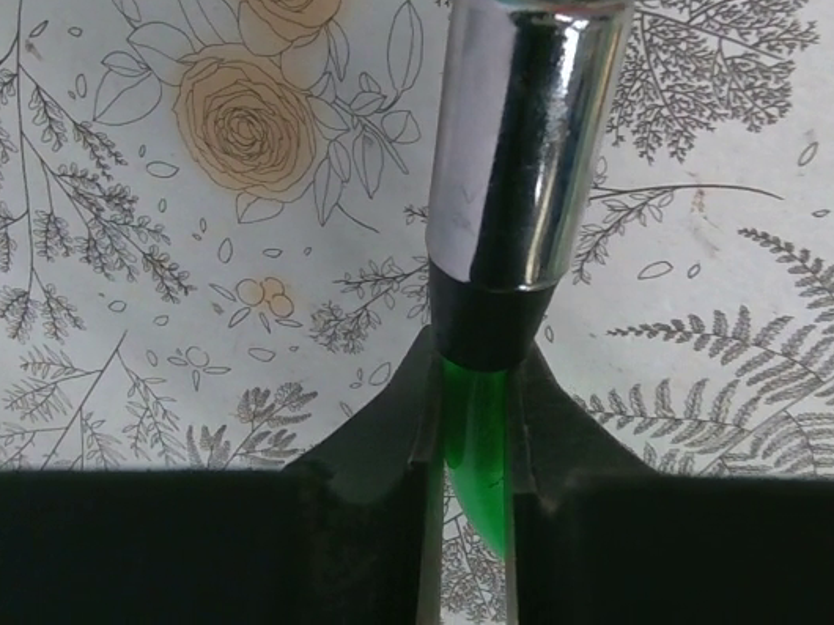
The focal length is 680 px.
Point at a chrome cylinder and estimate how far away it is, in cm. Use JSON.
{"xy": [538, 27], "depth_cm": 7.1}
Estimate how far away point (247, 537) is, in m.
0.033
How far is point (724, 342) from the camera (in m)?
0.173
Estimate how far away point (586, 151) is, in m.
0.084
